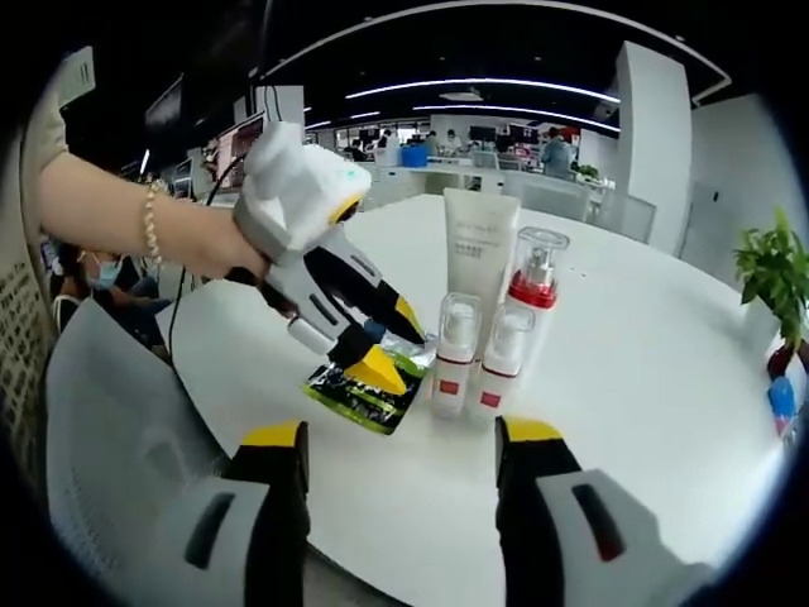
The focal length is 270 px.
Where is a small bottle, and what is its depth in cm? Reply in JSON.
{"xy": [459, 329], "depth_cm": 17.3}
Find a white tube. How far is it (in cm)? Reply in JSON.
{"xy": [482, 220], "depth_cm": 18.9}
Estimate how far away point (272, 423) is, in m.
0.224
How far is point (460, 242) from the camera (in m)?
0.204
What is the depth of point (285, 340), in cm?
33.1
